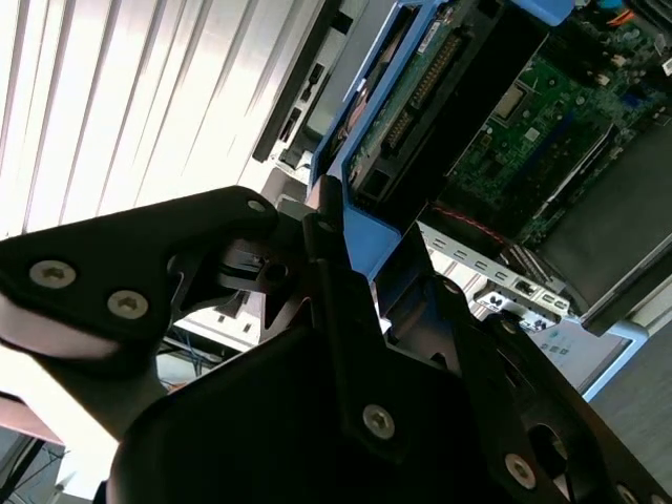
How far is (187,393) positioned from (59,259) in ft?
0.103

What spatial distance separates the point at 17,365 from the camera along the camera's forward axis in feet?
0.211

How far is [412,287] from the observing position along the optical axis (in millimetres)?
129

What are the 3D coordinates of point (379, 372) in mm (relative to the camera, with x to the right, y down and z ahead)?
(8, 22, 75)

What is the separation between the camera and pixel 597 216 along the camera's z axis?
1.476 ft

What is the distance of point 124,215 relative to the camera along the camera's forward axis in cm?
8.4

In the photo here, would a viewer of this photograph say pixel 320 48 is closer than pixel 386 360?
No

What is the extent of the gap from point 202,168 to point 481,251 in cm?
32.9

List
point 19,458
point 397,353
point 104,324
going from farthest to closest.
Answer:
point 19,458 → point 397,353 → point 104,324

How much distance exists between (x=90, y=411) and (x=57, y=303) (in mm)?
17

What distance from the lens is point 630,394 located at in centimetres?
193.3

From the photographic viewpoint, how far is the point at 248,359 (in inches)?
2.87

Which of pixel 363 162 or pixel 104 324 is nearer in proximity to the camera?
pixel 104 324

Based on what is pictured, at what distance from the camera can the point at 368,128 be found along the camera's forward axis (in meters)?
0.151

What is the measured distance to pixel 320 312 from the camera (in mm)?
85

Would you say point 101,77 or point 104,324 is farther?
point 101,77

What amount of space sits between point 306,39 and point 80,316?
25.6 centimetres

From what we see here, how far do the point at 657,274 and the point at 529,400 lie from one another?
0.345 metres

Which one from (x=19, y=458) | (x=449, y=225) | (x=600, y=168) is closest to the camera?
(x=449, y=225)

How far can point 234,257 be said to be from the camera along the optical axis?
10.2cm

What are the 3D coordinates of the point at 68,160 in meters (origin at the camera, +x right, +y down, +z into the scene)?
(-0.314, -0.106, 0.487)

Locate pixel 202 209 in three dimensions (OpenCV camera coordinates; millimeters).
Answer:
(-31, -9, 96)
